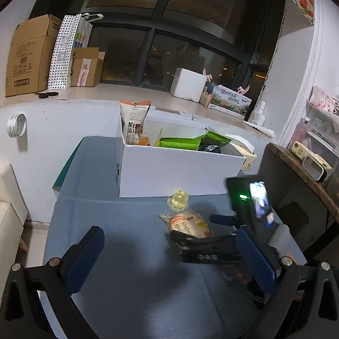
Question: Estimate the camera's range to the white box at (x=175, y=171). [centimeters] Don't use digits.
Answer: Thirty-two centimetres.

Question: Report the point-to-point distance between the white box at (x=175, y=171) and the packet at (x=188, y=225). [centimeters] Don't use digits.
Answer: Eleven centimetres.

Question: How far is the packet at (x=188, y=225) from where the picture was taken? [centimeters] Don't use digits.
Answer: Twenty-eight centimetres.

Question: Which is at a greater distance from the camera, the spot at (x=235, y=153) or the spot at (x=75, y=214)?
Answer: The spot at (x=235, y=153).

Question: Depth reading at the spot at (x=289, y=260)? [centimeters] Don't use digits.
Answer: Six centimetres.

